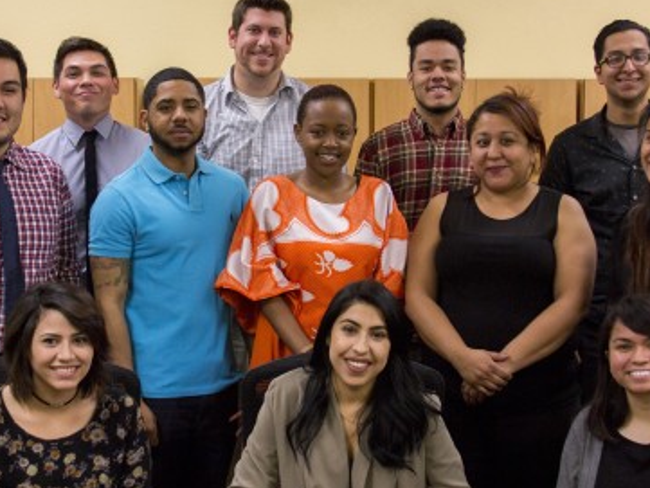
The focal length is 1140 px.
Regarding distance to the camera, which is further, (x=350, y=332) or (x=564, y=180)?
(x=564, y=180)

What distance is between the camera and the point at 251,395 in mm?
2699

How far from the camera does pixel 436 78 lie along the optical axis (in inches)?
135

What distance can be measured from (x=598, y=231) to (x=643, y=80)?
19.9 inches

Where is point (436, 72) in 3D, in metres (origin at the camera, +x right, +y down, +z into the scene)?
(0.33, -0.51, 3.44)

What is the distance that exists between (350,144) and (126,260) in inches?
26.3

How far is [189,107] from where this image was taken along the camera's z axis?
9.98ft

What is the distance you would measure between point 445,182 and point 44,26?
245 centimetres

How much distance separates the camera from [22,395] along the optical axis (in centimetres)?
250

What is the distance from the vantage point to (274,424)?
2.57 m

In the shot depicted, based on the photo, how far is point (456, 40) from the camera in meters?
3.51

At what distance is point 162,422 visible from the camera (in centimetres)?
296

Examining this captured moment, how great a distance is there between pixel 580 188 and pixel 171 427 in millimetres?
1453

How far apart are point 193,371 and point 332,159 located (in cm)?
67

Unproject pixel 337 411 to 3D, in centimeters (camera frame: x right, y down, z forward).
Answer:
(3, 38, 259)

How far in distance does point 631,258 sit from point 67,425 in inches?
57.2

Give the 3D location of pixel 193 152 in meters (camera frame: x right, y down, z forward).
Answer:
(-0.36, -0.25, 3.11)

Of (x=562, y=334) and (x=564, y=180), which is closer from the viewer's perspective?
(x=562, y=334)

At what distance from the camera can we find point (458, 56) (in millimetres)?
3491

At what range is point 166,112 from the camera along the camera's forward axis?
3029mm
